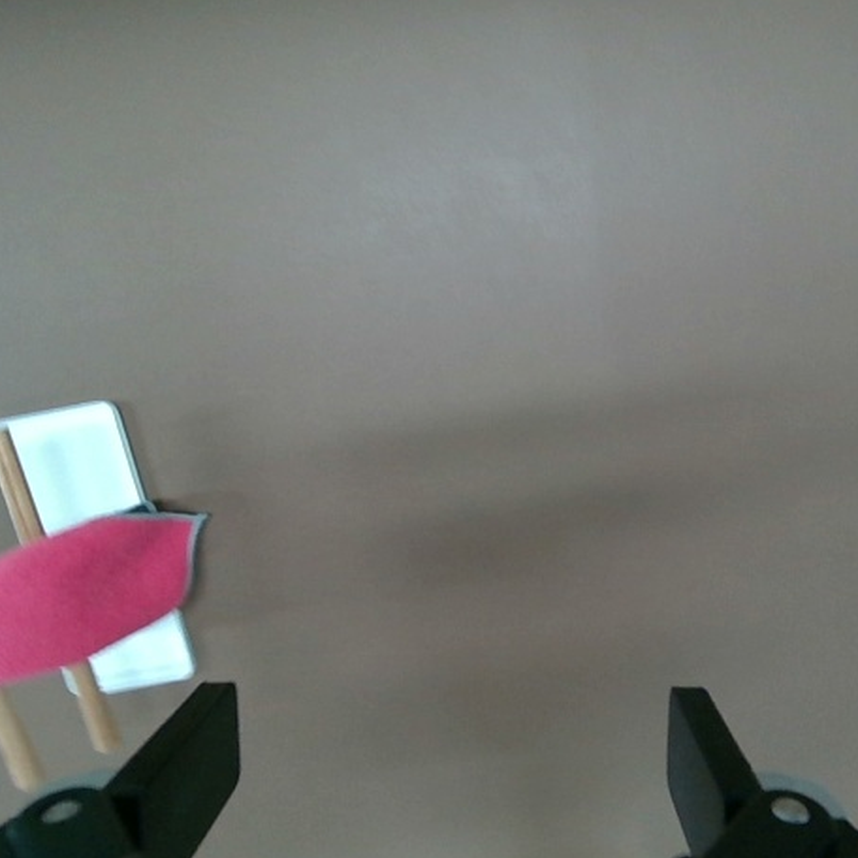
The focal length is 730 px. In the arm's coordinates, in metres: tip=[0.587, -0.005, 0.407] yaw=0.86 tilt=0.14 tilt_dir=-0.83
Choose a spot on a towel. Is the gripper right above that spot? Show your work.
Towel: at (19, 614)
Going straight down, the gripper lands at: (499, 387)
Offset right in the image ~ -0.307 m
Offset up in the image ~ -0.119 m
Image right, in the arm's axes = (cos(yaw), sin(yaw)) = (cos(0.86), sin(0.86)) = (0.652, 0.758)
Image up, in the arm's axes = (-sin(yaw), cos(yaw)) = (-0.758, 0.652)
Move = offset right * image right + offset up * image up = -0.307 * (0.652, 0.758) + (-0.119) * (-0.758, 0.652) = (-0.110, -0.310) m
Target = tip + move = (0.587, -0.005) + (-0.110, -0.310) = (0.477, -0.315) m
Length of the move = sqrt((-0.110)**2 + (-0.310)**2) = 0.329 m
Lined up (within 0.02 m)? 0.329 >= 0.02, so no
